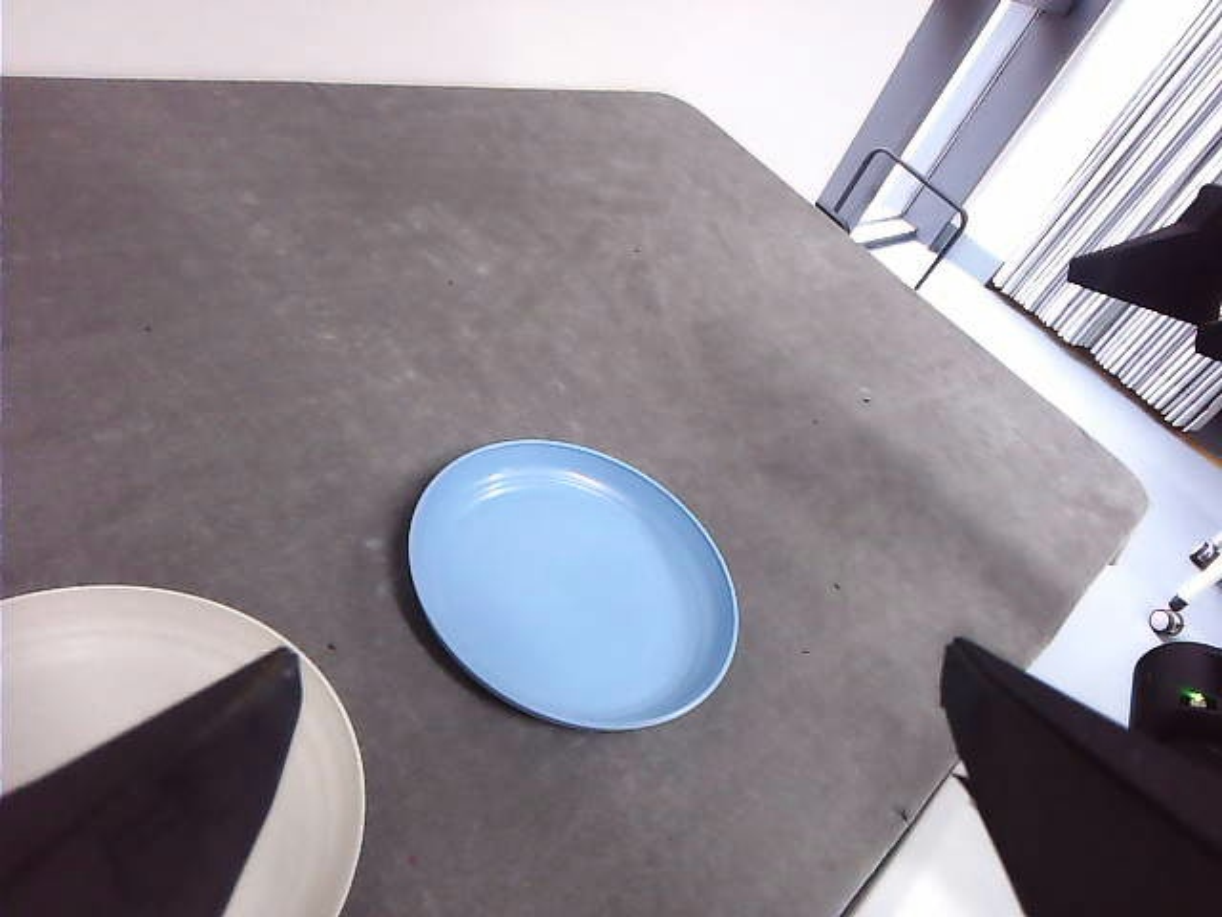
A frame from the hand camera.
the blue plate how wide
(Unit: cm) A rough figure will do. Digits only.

19

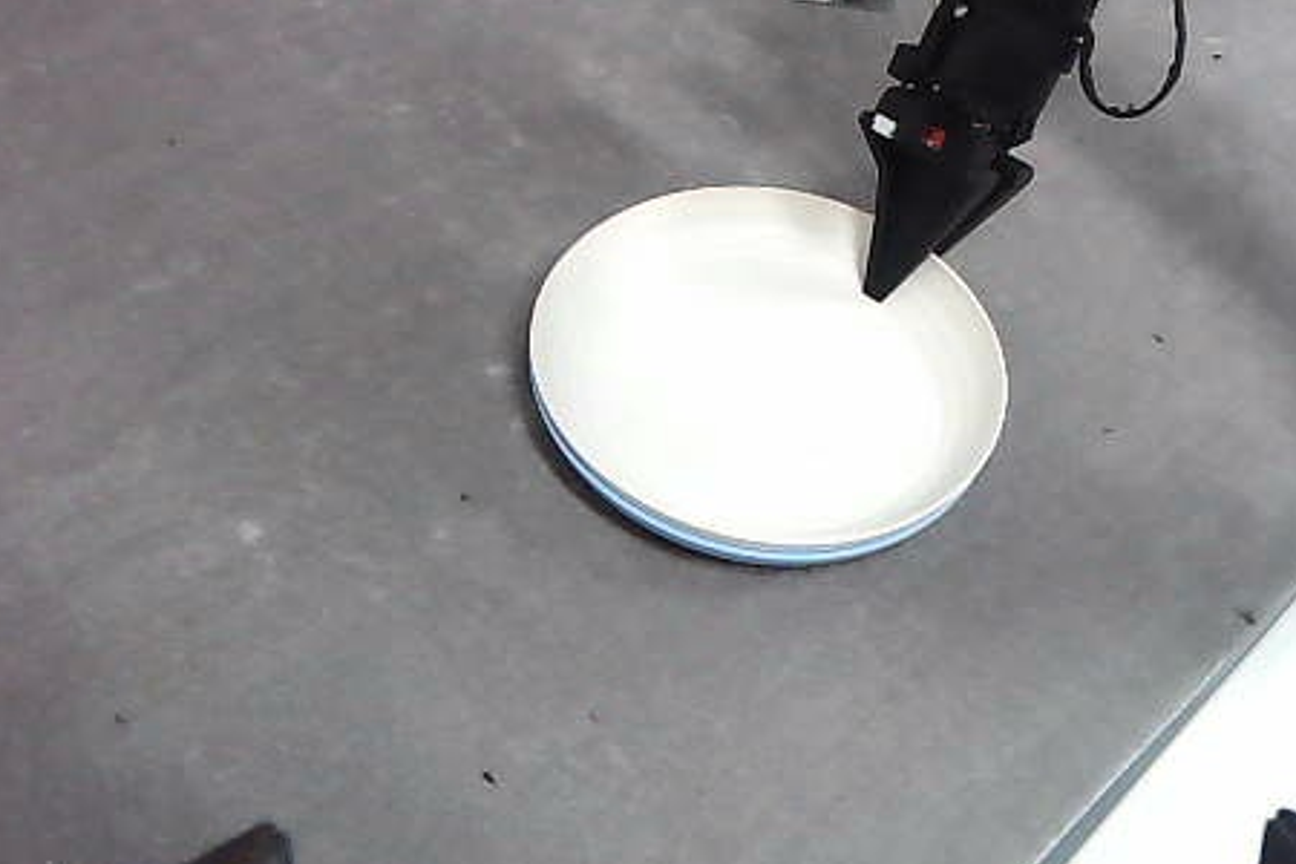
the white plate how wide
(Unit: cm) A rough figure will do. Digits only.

20

